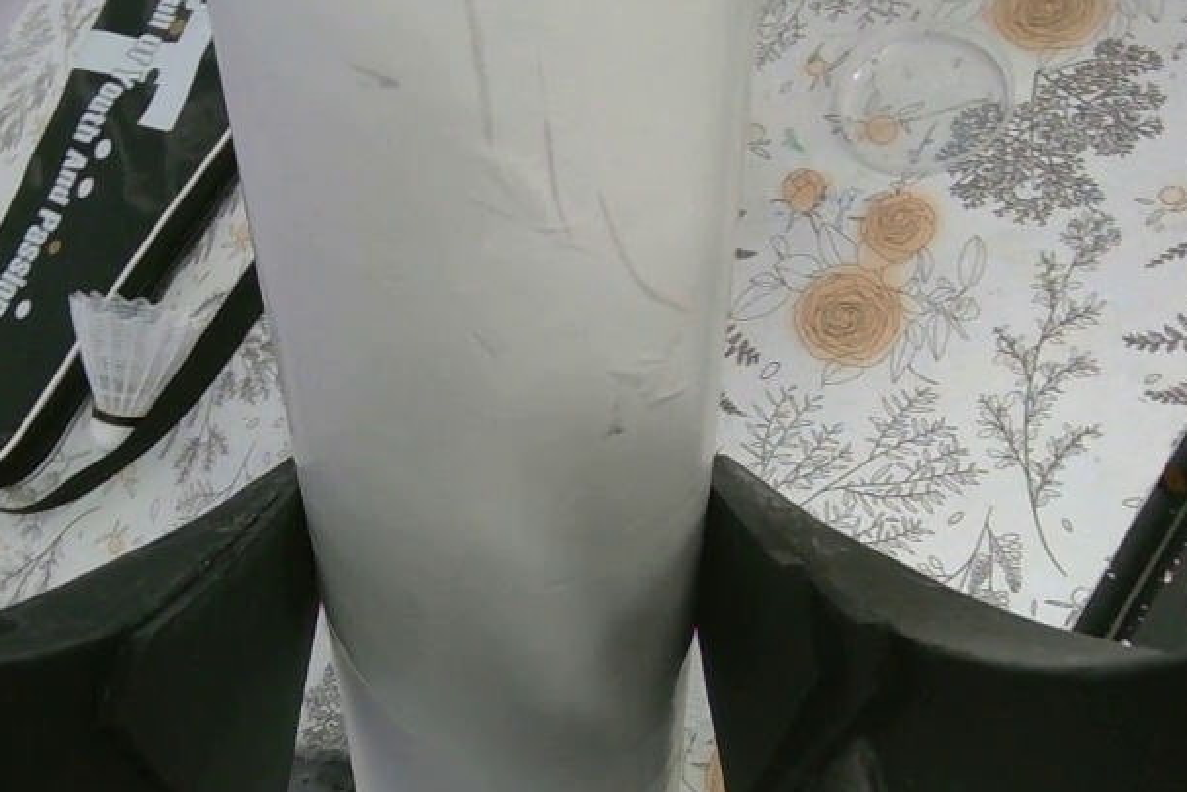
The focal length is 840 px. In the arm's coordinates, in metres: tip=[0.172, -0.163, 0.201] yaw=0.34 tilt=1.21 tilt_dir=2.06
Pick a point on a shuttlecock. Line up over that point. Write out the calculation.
Shuttlecock: at (133, 333)
Going straight down, the gripper lands at: (519, 472)
Offset right in the picture ~ -0.270 m
Offset up in the picture ~ 0.115 m
Picture right, in the arm's axes = (cos(yaw), sin(yaw)) = (cos(0.34), sin(0.34)) = (0.943, 0.333)
Picture up, in the arm's axes = (-sin(yaw), cos(yaw)) = (-0.333, 0.943)
Move = offset right * picture right + offset up * picture up = -0.270 * (0.943, 0.333) + 0.115 * (-0.333, 0.943) = (-0.293, 0.019) m
Goal = tip + move = (0.172, -0.163) + (-0.293, 0.019) = (-0.121, -0.144) m
Length of the move = sqrt((-0.293)**2 + 0.019**2) = 0.294 m
Lined up to begin with (within 0.02 m)? 0.294 >= 0.02, so no
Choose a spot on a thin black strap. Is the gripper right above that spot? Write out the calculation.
Thin black strap: at (225, 333)
Going straight down, the gripper lands at: (519, 472)
Offset right in the picture ~ -0.238 m
Offset up in the picture ~ 0.119 m
Picture right, in the arm's axes = (cos(yaw), sin(yaw)) = (cos(0.34), sin(0.34)) = (0.943, 0.333)
Picture up, in the arm's axes = (-sin(yaw), cos(yaw)) = (-0.333, 0.943)
Move = offset right * picture right + offset up * picture up = -0.238 * (0.943, 0.333) + 0.119 * (-0.333, 0.943) = (-0.264, 0.033) m
Goal = tip + move = (0.172, -0.163) + (-0.264, 0.033) = (-0.092, -0.130) m
Length of the move = sqrt((-0.264)**2 + 0.033**2) = 0.266 m
Lined up (within 0.02 m)? 0.266 >= 0.02, so no
